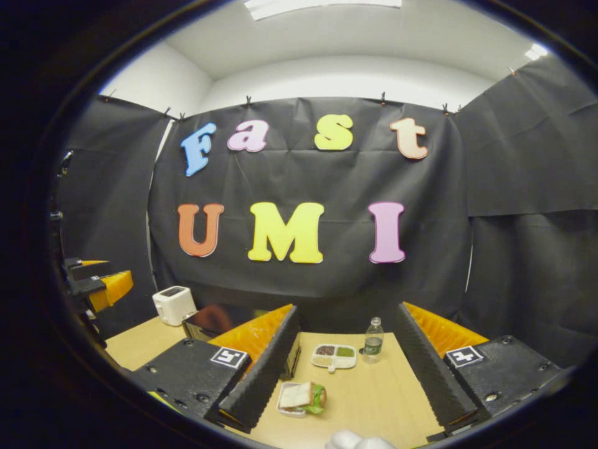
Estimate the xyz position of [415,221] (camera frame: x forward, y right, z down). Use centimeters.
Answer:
(75.0, 49.0, -1.9)

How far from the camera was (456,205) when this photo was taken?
699 millimetres

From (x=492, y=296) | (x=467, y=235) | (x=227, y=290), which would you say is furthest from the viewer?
(x=227, y=290)

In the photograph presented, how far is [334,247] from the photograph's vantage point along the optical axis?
0.831 meters

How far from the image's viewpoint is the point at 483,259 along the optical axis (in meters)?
0.548

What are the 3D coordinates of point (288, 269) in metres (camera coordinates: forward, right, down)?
(0.865, -0.053, 0.223)

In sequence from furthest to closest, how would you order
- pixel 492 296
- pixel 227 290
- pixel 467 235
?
1. pixel 227 290
2. pixel 467 235
3. pixel 492 296

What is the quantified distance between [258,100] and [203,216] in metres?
0.842

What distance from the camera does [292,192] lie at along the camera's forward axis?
2.967ft

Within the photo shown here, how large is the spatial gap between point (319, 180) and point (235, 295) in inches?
28.38

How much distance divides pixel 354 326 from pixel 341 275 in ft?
0.950

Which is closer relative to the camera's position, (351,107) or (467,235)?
(467,235)

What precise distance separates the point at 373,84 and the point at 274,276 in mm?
1360

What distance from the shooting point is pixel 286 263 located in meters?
0.869

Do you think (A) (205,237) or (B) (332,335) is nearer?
(B) (332,335)

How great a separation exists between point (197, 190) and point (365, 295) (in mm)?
1006

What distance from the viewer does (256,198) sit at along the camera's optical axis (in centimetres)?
93.9

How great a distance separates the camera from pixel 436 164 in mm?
734

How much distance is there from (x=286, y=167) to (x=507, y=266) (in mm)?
1070

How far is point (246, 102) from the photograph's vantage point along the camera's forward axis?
0.992 meters

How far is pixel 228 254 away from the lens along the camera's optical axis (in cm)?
89.6

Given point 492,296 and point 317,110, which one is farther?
point 317,110

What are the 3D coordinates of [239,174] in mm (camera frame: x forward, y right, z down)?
(963, -312, -285)
